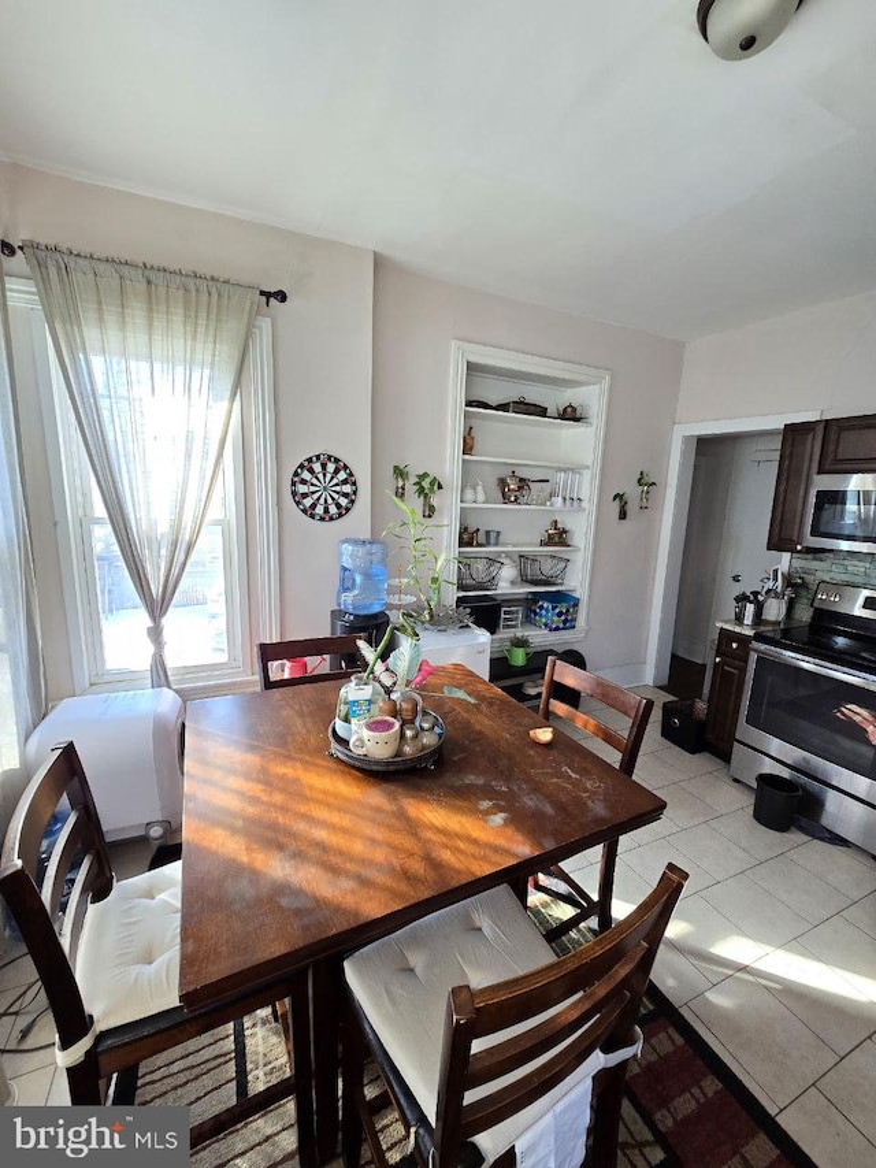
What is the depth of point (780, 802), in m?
2.432
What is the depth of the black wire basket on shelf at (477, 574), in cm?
352.3
